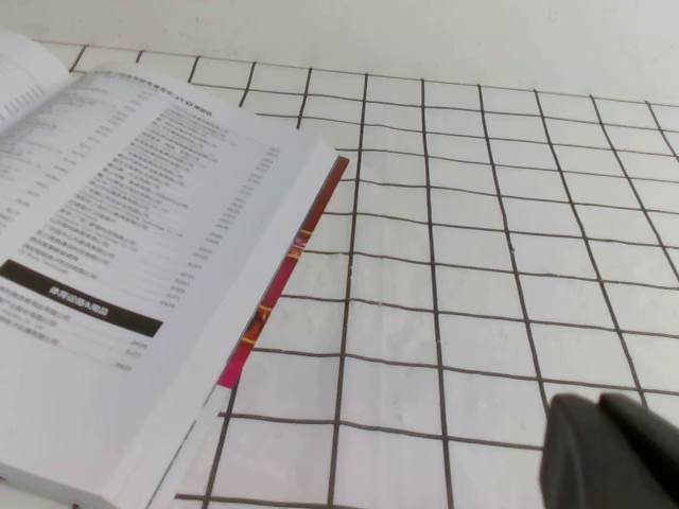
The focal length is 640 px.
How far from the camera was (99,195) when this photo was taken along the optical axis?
0.365 meters

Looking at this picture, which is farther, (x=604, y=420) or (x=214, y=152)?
(x=214, y=152)

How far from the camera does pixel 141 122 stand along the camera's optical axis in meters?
0.421

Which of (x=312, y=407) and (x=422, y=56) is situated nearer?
(x=312, y=407)

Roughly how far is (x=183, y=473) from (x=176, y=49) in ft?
1.350

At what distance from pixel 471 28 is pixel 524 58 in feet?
0.175

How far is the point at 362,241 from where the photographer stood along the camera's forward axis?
15.28 inches

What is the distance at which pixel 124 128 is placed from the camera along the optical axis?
1.348ft

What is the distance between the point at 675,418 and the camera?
309 mm

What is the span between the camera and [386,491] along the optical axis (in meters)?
0.265

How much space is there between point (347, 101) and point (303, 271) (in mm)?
213

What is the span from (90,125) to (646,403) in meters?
0.351

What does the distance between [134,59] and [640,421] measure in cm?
53.6

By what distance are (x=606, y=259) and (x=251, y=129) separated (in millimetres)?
252

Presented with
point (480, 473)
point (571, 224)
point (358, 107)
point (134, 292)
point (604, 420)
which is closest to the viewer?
point (604, 420)

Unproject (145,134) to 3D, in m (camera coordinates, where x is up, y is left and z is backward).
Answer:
(0.086, 0.123, -0.415)

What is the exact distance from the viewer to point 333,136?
479mm

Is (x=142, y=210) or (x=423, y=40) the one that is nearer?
(x=142, y=210)

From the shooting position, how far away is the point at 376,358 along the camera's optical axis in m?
0.318

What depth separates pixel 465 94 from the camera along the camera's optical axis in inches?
21.53

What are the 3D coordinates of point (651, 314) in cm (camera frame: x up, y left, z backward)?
(-2.6, -17.5, -36.1)

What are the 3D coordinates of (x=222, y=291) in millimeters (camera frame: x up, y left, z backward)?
(-12, 59, -329)

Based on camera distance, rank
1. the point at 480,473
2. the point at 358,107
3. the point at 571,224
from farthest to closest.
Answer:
the point at 358,107
the point at 571,224
the point at 480,473
